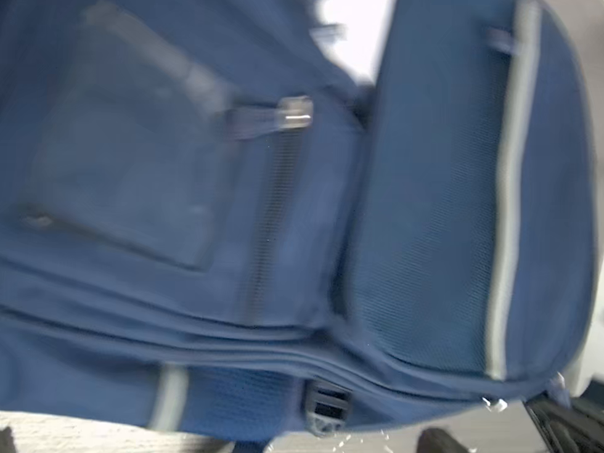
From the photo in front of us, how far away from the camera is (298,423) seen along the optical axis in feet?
0.79

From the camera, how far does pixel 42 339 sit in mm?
154

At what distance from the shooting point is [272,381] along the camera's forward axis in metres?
0.22

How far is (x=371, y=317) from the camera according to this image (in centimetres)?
23.0

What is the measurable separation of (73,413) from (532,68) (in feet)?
1.07

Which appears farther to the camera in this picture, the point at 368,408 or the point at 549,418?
the point at 549,418

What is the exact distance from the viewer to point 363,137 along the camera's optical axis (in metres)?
0.23

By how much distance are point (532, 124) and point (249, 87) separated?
199 millimetres

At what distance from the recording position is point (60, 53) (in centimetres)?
13.9

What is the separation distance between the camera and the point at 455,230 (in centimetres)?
26.3

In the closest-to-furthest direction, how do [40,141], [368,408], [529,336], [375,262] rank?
1. [40,141]
2. [375,262]
3. [368,408]
4. [529,336]

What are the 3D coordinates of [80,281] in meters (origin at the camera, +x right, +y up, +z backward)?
(-0.086, -0.020, -0.146)

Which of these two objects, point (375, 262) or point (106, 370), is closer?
point (106, 370)

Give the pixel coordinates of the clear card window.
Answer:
(115, 174)

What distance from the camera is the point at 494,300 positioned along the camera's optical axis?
0.27 metres

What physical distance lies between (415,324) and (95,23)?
21.0cm

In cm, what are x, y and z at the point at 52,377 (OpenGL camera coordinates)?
(-10.6, -6.1, -15.9)

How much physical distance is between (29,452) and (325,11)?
261mm
